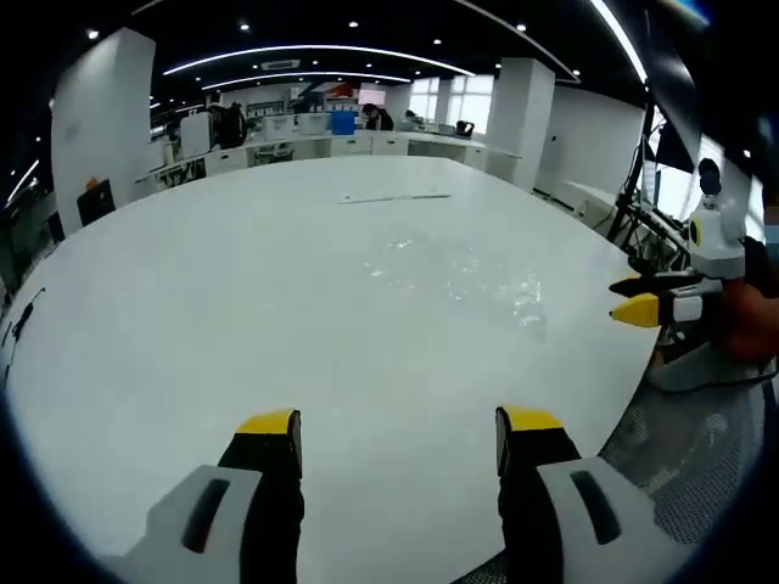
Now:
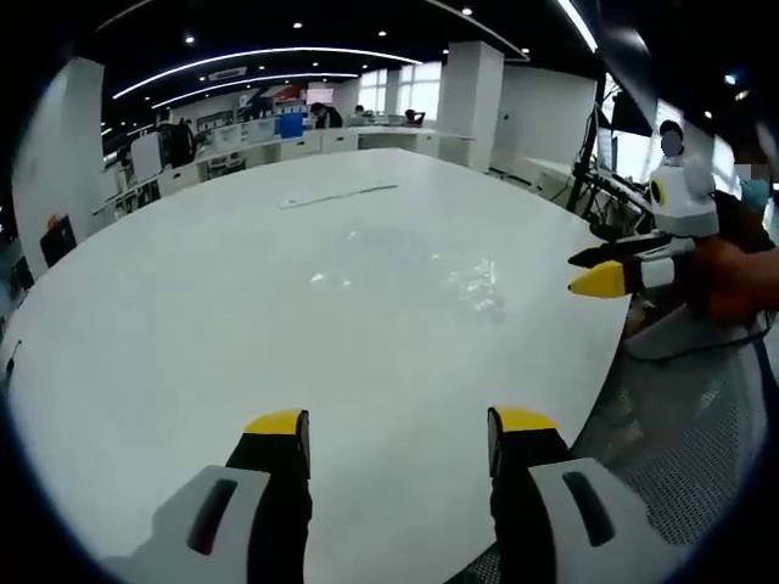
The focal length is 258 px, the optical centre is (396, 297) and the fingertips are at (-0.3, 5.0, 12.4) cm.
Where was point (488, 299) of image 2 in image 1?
[532, 316]
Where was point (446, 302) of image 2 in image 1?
[491, 313]
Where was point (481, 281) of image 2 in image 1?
[526, 298]
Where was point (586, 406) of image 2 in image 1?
[607, 429]
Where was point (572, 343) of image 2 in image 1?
[603, 366]
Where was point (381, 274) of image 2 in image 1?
[428, 279]
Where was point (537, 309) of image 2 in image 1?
[574, 331]
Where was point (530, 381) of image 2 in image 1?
[560, 396]
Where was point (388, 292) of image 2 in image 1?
[435, 298]
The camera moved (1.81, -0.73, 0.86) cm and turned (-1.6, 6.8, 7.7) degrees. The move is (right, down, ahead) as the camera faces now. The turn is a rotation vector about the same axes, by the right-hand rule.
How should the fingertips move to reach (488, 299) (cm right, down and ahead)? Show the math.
In image 1: (532, 316)
Lens distortion: small
Corrected for the turn = (532, 316) rotated by (1.6, -6.8, -7.7) degrees = (496, 293)
Parallax in x = 496 - 488 = 8 px, too small to triangulate
Depth ≈ 30.1 cm
Right of the camera ≈ 11.2 cm
Down from the camera ≈ 0.3 cm
From the fingertips = (right, down, depth) - fingertips = (11.2, 0.3, 30.1) - (-0.3, 5.0, 12.4) = (11.5, -4.7, 17.7) cm
Between the fingers? no
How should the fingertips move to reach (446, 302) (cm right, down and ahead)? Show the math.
In image 1: (491, 313)
Lens distortion: too large to triangulate
Depth ≈ 29.3 cm
Right of the camera = (x - centre x) * depth / focal length = (446 - 396) * 29.3 / 258 = 5.7 cm
Down from the camera = (y - centre y) * depth / focal length = (302 - 297) * 29.3 / 258 = 0.6 cm
From the fingertips = (right, down, depth) - fingertips = (5.7, 0.6, 29.3) - (-0.3, 5.0, 12.4) = (6.0, -4.4, 16.9) cm
Between the fingers? no
